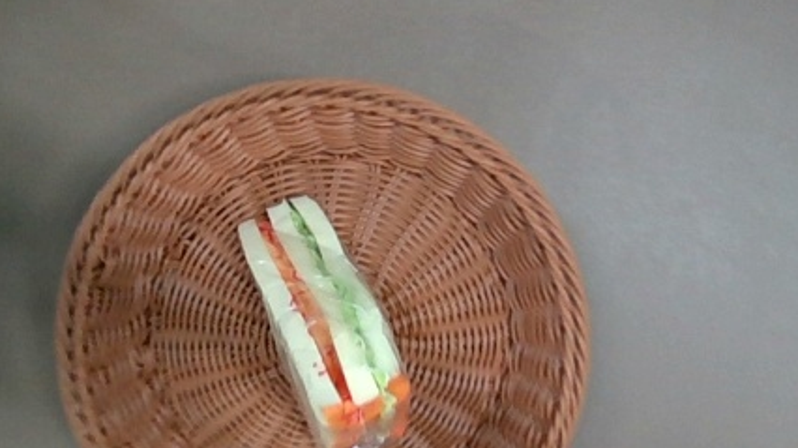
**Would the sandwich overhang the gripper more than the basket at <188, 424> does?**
No

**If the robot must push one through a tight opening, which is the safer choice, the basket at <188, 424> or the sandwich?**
The sandwich

